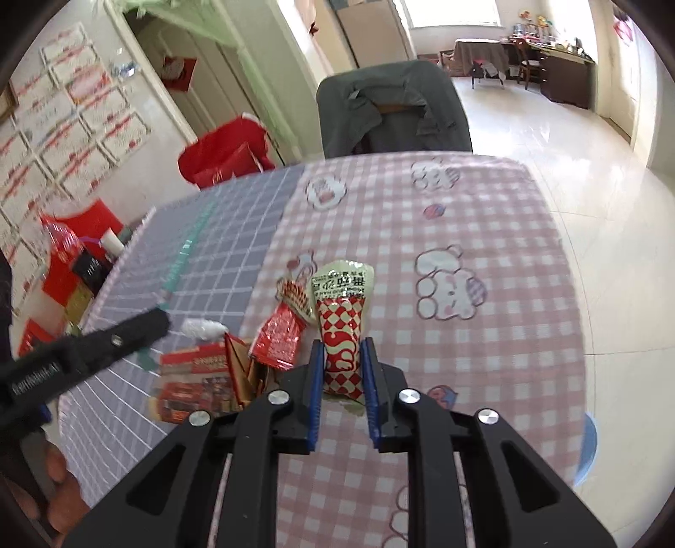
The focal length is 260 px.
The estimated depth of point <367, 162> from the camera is 37.7 centimetres.
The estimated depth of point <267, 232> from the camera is 35.3 centimetres.
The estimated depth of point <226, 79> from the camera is 144.6 centimetres.
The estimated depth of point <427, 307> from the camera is 21.2 centimetres.
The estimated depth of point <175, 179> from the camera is 110.6 centimetres.
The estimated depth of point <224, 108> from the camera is 165.3 centimetres.
